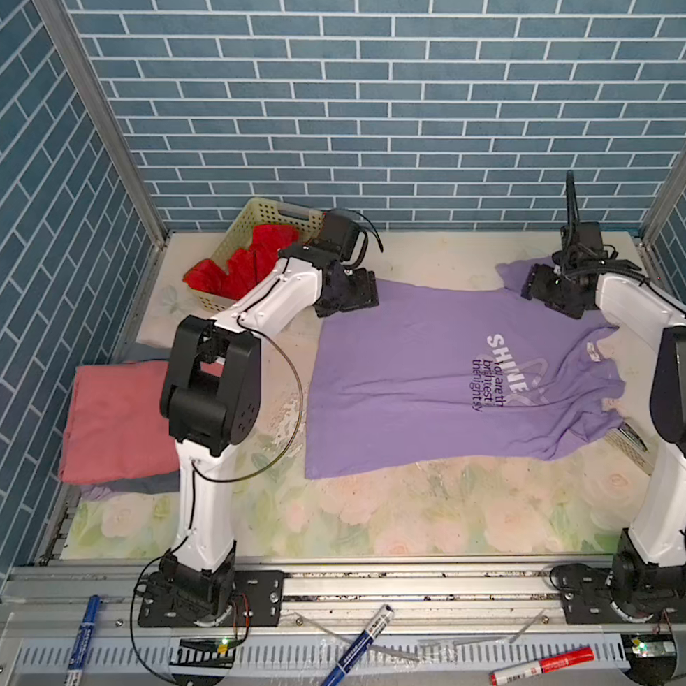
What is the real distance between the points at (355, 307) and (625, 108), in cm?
67.6
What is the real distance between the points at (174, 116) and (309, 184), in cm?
30.7
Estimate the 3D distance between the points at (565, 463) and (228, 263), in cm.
79.2
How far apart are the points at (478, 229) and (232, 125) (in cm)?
62.1
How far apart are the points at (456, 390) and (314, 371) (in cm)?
27.8
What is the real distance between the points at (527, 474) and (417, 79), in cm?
74.5
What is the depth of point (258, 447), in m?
0.90
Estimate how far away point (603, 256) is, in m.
0.81
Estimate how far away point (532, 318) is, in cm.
109.0
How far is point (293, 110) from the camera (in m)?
1.02
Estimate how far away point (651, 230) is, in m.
1.25
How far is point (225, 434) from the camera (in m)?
0.55
